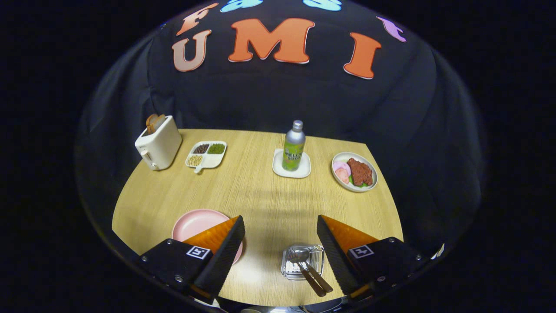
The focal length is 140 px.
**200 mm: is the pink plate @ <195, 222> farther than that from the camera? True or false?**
True

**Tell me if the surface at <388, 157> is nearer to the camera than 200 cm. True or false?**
True

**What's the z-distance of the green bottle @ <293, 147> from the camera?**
39.8 cm

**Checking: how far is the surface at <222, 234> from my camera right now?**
9.5 cm

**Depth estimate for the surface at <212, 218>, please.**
32.0 cm

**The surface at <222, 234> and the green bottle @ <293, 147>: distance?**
33.5 cm

